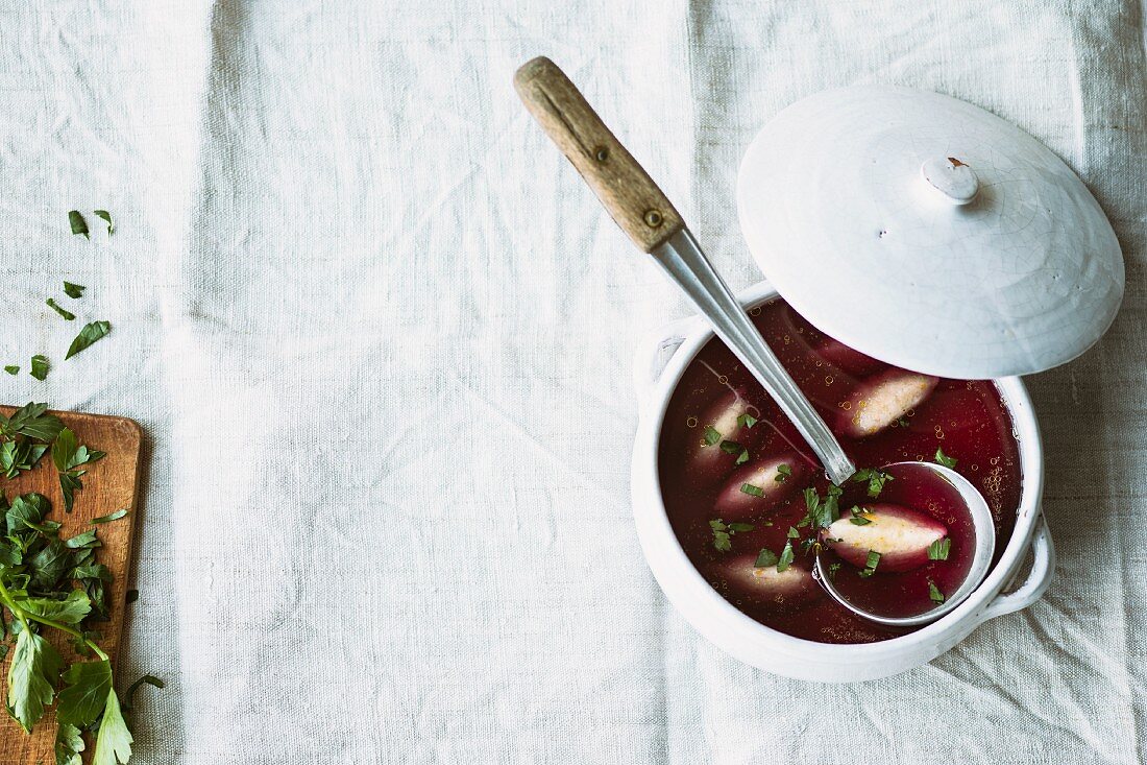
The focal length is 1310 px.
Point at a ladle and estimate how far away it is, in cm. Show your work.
Pixel: (711, 292)
Edges: (523, 67), (964, 595)
Size in pixels = √((964 - 523)² + (595 - 67)²) = 688 px
True size ≈ 30.8 cm
Distance from the camera = focal length × true size / size in pixels = 1310 × 30.8 / 688 = 58.6 cm
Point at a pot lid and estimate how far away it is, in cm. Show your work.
Pixel: (929, 235)
Edges: (747, 159), (1115, 310)
Size in pixels = √((1115 - 747)² + (310 - 159)²) = 398 px
True size ≈ 19.1 cm
Distance from the camera = focal length × true size / size in pixels = 1310 × 19.1 / 398 = 62.9 cm
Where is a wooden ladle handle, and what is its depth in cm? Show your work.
Pixel: (596, 156)
Edges: (526, 64), (665, 238)
Size in pixels = √((665 - 526)² + (238 - 64)²) = 223 px
True size ≈ 9.9 cm
Distance from the camera = focal length × true size / size in pixels = 1310 × 9.9 / 223 = 58.2 cm
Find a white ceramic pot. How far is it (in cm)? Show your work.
Pixel: (776, 641)
Edges: (634, 476), (1023, 606)
Size in pixels = √((1023 - 634)² + (606 - 476)²) = 410 px
True size ≈ 21.0 cm
Distance from the camera = focal length × true size / size in pixels = 1310 × 21.0 / 410 = 67.1 cm
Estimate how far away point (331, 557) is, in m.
0.777
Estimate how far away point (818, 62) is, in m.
0.825
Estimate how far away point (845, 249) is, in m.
0.626
